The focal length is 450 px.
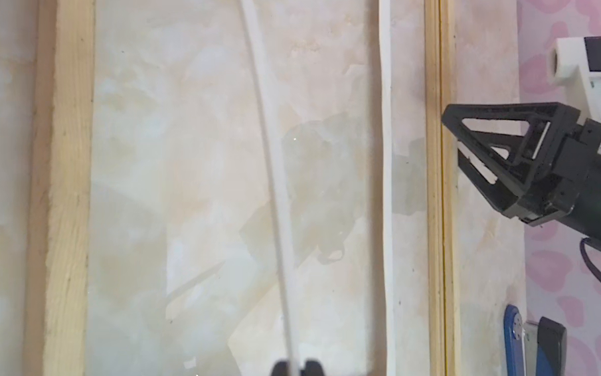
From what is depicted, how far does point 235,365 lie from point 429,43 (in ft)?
0.98

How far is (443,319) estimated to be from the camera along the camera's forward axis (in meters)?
0.41

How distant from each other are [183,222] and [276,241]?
63mm

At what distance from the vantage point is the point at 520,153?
1.050ft

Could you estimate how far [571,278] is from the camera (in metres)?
0.62

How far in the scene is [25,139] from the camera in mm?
164

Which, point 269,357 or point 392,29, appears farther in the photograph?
point 392,29

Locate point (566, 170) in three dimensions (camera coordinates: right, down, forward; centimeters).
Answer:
(17.8, -1.3, 30.5)

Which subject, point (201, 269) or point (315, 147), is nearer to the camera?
point (201, 269)

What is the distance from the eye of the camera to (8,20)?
15.7 centimetres

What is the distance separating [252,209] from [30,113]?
0.12m

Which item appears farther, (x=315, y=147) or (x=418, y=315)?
(x=418, y=315)

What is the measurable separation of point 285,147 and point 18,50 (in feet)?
0.47

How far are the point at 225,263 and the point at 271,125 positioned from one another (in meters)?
0.07

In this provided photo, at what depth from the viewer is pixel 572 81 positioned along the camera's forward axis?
0.35 m

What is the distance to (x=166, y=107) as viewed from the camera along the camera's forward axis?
206mm

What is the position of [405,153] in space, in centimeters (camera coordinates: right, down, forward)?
(8.5, -2.8, 36.9)

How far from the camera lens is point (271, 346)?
0.856ft

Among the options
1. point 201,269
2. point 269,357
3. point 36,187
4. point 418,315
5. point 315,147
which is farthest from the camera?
point 418,315

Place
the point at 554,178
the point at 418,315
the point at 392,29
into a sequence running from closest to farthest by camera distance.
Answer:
the point at 554,178
the point at 392,29
the point at 418,315

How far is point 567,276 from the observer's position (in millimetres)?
627

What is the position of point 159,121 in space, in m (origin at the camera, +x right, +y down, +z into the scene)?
(-0.065, -0.030, 0.203)

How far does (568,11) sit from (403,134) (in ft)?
1.34
